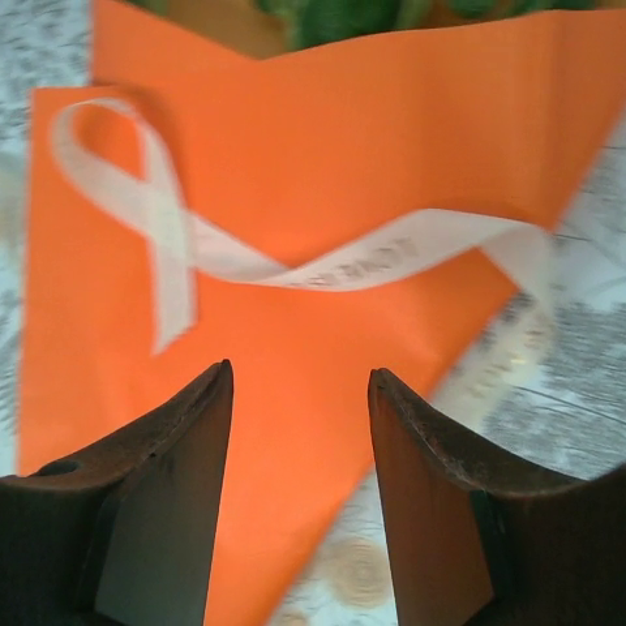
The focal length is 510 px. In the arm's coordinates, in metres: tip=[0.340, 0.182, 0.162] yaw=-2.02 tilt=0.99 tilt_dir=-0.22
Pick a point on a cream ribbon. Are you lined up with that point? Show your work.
Cream ribbon: pixel (185, 244)
Going straight down, the gripper lands at: (372, 367)
Offset right in the image ≈ -0.100 m
Offset up in the image ≈ 0.065 m
Image right, in the arm's axes = (cos(yaw), sin(yaw)) = (cos(-2.02), sin(-2.02)) = (-0.434, -0.901)
Image up, in the arm's axes = (-sin(yaw), cos(yaw)) = (0.901, -0.434)
Move = offset right × image right + offset up × image up = -0.100 × (-0.434, -0.901) + 0.065 × (0.901, -0.434) = (0.102, 0.062) m
Goal = tip + move = (0.340, 0.182) + (0.102, 0.062) = (0.442, 0.244) m
Distance to move = √(0.102² + 0.062²) = 0.119 m
Lined up (within 0.02 m)? 0.119 ≥ 0.02, so no
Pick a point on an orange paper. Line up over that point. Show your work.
Orange paper: pixel (307, 149)
Going straight down, the gripper lands at: (372, 367)
Offset right in the image ≈ -0.028 m
Offset up in the image ≈ 0.106 m
Image right, in the arm's axes = (cos(yaw), sin(yaw)) = (cos(-2.02), sin(-2.02)) = (-0.434, -0.901)
Image up, in the arm's axes = (-sin(yaw), cos(yaw)) = (0.901, -0.434)
Move = offset right × image right + offset up × image up = -0.028 × (-0.434, -0.901) + 0.106 × (0.901, -0.434) = (0.108, -0.021) m
Goal = tip + move = (0.340, 0.182) + (0.108, -0.021) = (0.448, 0.161) m
Distance to move = √(0.108² + (-0.021)²) = 0.110 m
Lined up before moving (within 0.02 m)? 0.110 ≥ 0.02, so no
